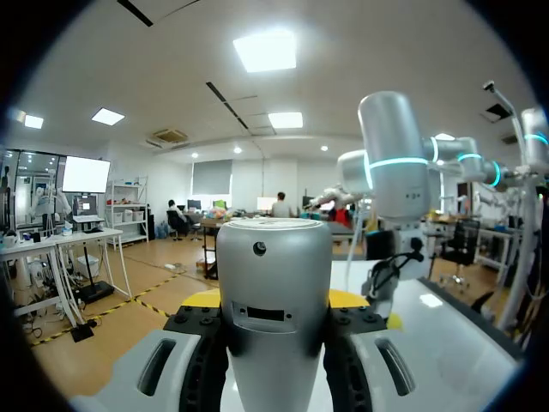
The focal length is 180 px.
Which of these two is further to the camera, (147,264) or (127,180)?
(127,180)

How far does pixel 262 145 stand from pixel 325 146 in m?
1.60

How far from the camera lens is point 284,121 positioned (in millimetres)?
3206

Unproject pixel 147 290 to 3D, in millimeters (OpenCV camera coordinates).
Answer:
(-1535, 916, 1581)

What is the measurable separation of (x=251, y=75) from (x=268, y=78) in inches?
9.11

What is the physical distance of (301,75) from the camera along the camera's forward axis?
1839mm

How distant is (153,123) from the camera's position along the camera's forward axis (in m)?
2.62

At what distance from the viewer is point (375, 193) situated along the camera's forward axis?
23.8 centimetres

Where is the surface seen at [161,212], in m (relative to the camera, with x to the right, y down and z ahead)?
(-3.439, -0.001, 4.553)

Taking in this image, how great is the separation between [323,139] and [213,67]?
300.7 cm

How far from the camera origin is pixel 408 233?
0.20 m

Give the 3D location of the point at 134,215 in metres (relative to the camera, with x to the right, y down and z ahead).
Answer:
(-3.628, 0.063, 3.508)

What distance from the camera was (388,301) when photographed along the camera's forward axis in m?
0.21

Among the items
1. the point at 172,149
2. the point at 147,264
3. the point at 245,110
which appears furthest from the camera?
the point at 172,149

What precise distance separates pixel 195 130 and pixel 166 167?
6.861 ft

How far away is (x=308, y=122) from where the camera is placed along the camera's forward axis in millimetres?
3295

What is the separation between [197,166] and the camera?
5.19 meters

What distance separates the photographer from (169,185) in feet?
15.71

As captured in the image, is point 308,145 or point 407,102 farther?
point 308,145

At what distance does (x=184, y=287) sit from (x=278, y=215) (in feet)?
8.95

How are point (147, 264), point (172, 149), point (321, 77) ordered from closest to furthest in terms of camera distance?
point (321, 77), point (147, 264), point (172, 149)

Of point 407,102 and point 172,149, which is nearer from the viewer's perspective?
point 407,102

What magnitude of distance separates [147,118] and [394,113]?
3790mm
